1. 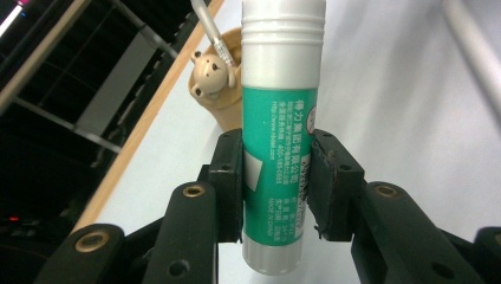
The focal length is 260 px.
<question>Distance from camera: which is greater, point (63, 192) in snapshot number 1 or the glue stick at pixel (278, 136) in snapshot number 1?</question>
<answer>Probably point (63, 192) in snapshot number 1.</answer>
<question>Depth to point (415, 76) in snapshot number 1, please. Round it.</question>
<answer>I'd estimate 8 in.</answer>
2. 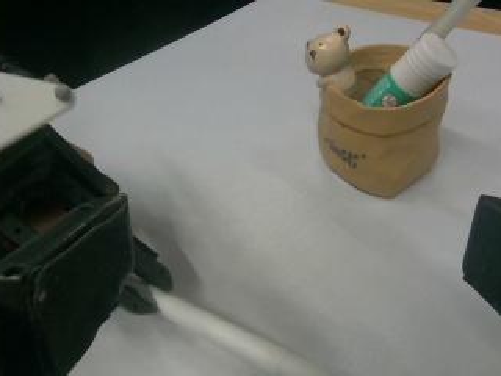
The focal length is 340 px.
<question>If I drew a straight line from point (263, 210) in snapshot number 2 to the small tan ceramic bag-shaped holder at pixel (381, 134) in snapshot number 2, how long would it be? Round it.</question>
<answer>They're about 4 in apart.</answer>
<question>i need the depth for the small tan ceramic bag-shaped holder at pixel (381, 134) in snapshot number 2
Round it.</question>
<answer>It's 8 in away.</answer>
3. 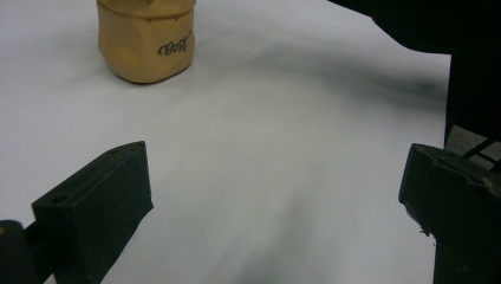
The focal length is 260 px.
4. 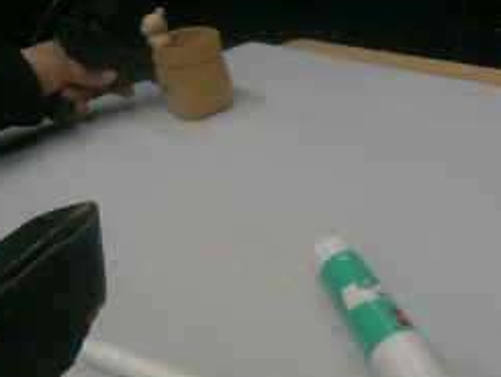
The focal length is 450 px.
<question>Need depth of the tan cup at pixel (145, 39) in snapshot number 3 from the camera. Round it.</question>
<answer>It's 8 in away.</answer>
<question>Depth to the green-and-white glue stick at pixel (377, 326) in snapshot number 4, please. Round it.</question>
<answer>About 7 in.</answer>
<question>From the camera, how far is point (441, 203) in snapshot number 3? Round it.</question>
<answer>3 in or so.</answer>
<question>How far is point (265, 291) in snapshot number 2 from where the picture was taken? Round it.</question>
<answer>8 in from the camera.</answer>
